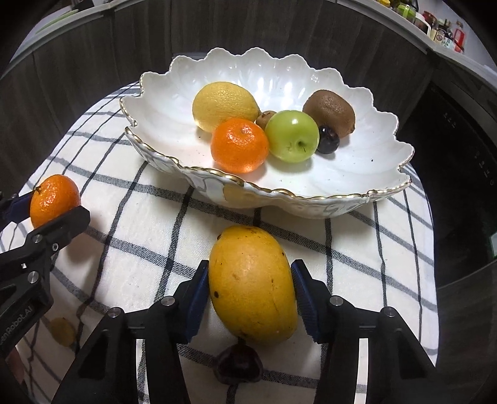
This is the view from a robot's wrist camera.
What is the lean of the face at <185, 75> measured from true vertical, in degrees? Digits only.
33

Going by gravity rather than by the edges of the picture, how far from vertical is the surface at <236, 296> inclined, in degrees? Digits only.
66

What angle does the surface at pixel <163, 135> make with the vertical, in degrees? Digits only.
43

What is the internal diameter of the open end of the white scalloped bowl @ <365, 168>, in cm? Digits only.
26.7

